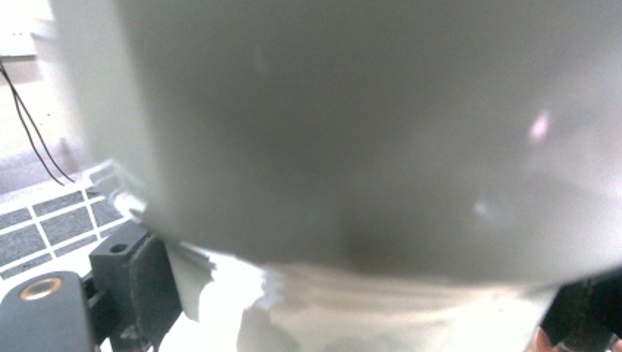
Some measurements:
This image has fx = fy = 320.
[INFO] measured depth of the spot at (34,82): 116 centimeters.
